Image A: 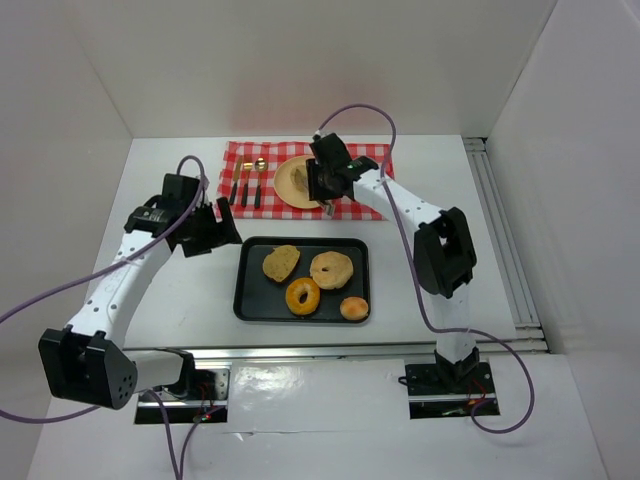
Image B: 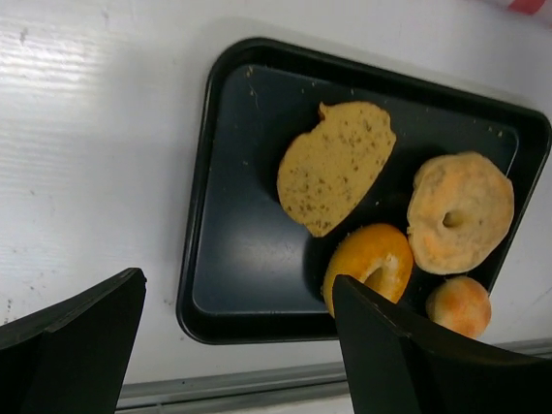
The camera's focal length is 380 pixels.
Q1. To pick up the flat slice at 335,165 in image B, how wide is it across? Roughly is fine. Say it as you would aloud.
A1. Eleven centimetres.

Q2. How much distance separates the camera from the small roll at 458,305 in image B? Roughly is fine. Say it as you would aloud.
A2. Thirty-eight centimetres.

